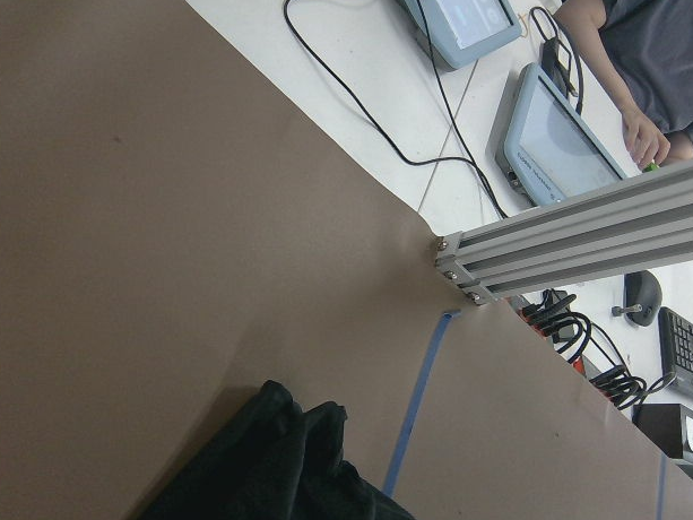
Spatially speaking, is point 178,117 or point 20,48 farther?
point 178,117

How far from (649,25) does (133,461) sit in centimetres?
130.8

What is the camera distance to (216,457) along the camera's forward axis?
11.61 inches

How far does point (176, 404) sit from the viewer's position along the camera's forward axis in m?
0.296

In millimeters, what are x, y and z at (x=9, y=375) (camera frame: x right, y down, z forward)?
(-161, 55, 249)

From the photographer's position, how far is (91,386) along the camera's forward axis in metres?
0.271

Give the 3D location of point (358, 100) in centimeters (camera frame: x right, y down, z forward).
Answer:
(1.4, -17.7, 58.1)

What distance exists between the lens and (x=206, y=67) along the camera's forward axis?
1.163 ft

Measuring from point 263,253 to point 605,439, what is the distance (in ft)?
1.440

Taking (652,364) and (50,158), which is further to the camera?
(652,364)

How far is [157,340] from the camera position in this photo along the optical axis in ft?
0.974

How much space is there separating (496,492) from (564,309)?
1.114ft

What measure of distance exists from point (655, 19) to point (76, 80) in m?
1.247

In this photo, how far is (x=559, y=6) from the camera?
1.190 metres

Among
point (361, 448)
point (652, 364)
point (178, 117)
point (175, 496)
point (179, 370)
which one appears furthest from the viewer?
point (652, 364)

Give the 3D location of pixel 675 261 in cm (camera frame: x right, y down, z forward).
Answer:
(21.6, 0.1, 34.4)

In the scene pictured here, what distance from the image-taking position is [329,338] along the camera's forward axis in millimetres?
370

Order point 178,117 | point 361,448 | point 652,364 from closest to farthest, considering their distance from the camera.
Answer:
point 178,117
point 361,448
point 652,364

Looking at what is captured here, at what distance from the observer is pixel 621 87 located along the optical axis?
1088 millimetres

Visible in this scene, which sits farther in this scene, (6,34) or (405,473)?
(405,473)

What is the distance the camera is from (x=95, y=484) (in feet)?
0.859

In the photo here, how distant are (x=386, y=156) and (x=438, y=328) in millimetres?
243

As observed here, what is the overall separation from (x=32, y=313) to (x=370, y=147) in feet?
1.340
